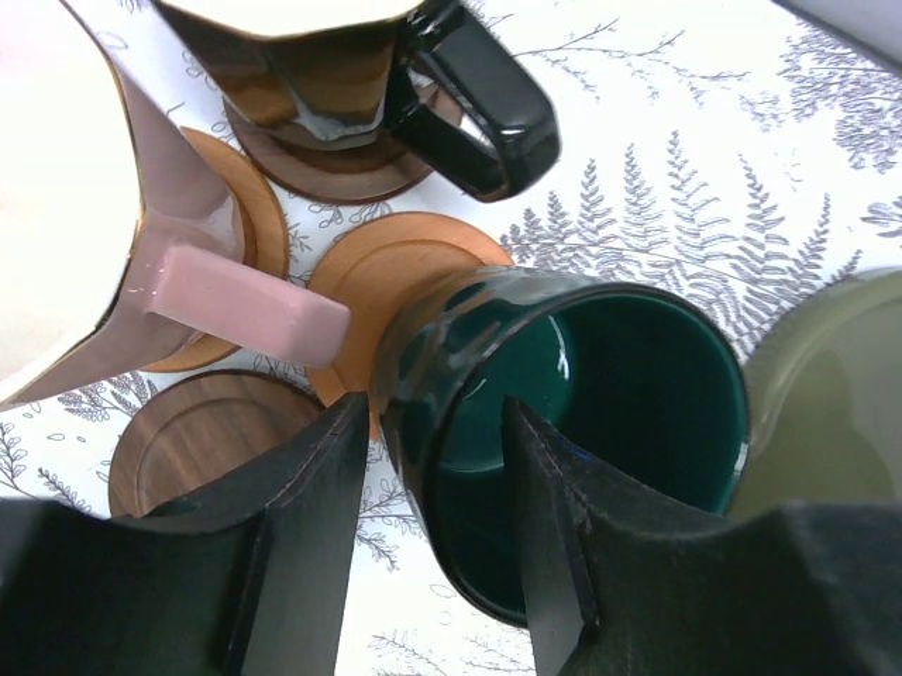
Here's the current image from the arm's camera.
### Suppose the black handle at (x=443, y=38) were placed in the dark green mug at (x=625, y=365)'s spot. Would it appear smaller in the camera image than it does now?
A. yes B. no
A.

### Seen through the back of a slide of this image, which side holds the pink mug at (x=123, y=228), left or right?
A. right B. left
A.

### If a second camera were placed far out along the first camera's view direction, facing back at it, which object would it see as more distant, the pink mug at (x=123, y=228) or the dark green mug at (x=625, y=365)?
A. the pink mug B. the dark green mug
A.

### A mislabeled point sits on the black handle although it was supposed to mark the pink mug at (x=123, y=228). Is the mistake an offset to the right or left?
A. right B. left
A.

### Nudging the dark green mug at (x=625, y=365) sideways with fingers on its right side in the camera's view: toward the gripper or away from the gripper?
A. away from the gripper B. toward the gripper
B.

